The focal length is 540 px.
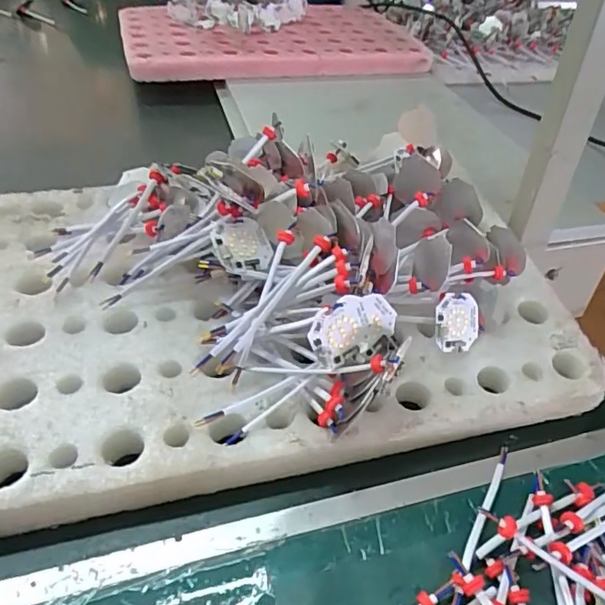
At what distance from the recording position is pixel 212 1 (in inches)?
43.07

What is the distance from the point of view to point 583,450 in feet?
1.316

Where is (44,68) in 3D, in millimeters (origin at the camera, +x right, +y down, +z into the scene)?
(-591, -539, 1341)

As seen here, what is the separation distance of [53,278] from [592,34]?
501 millimetres

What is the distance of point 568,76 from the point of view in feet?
1.566

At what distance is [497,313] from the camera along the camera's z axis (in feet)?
1.457

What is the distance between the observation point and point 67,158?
1429 millimetres

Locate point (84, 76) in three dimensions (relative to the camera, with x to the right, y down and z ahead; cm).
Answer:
(-51.2, -53.5, 136.4)

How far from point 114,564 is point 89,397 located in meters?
0.117

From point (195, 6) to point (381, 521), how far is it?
3.468 ft

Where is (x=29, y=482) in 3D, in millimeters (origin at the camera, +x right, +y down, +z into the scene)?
(-168, 113, 346)

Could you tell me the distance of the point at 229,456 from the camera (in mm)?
363

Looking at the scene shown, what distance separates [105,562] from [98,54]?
134.0 cm

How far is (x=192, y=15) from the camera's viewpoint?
1.076 meters

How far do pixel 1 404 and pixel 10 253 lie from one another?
7.01 inches

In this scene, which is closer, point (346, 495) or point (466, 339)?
point (346, 495)

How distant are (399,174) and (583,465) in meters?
0.295

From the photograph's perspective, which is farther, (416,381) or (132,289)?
(132,289)

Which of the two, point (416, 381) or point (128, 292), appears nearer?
point (416, 381)

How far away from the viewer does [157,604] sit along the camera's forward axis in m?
0.314

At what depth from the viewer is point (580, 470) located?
0.388m

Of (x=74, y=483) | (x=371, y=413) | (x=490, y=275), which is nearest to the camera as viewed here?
(x=74, y=483)

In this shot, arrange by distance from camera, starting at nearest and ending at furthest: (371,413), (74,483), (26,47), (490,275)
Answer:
1. (74,483)
2. (371,413)
3. (490,275)
4. (26,47)
